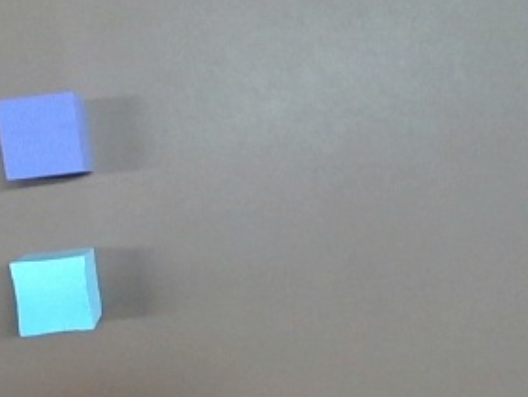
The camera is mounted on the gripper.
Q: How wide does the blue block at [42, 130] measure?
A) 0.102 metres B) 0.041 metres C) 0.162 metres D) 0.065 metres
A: D) 0.065 metres
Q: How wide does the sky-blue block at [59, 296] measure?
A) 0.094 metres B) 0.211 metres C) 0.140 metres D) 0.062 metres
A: D) 0.062 metres
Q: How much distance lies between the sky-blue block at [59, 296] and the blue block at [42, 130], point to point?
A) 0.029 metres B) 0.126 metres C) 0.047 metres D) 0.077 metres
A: B) 0.126 metres
